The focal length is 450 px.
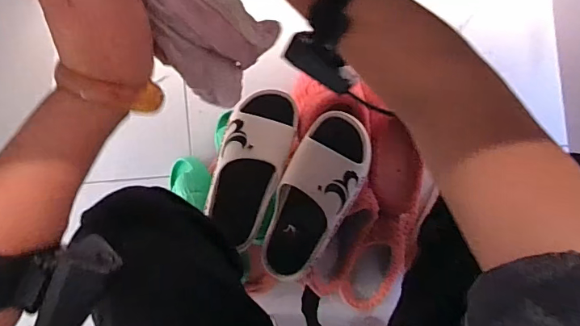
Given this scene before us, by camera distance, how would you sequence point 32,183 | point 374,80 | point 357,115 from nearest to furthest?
point 32,183
point 374,80
point 357,115

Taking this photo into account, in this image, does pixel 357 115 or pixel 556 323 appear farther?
pixel 357 115

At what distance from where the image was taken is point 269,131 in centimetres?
65.8

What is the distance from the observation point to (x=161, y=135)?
80.0 cm

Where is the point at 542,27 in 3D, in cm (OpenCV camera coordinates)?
(43.5, -23.3, 78.2)

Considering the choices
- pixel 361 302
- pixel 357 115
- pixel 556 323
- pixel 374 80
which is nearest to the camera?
pixel 556 323

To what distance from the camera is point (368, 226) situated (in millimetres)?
714

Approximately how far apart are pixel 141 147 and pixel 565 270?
71.6 centimetres

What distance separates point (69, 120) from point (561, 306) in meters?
0.259

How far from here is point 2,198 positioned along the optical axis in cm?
24.3

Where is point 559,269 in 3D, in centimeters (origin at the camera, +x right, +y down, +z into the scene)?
(12.0, 4.8, 20.2)

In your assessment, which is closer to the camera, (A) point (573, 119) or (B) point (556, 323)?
(B) point (556, 323)

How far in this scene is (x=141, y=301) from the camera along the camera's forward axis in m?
0.391

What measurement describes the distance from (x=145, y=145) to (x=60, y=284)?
561mm

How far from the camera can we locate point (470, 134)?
1.003 ft

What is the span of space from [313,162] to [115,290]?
31.4cm

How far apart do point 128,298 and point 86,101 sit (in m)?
0.204

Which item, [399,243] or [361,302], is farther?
[361,302]

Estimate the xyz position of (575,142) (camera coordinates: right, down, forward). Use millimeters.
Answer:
(417, -30, 664)

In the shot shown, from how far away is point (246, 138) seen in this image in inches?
25.26

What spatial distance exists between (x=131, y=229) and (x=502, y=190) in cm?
29.7

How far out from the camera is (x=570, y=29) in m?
0.625

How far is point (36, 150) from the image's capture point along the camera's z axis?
247mm
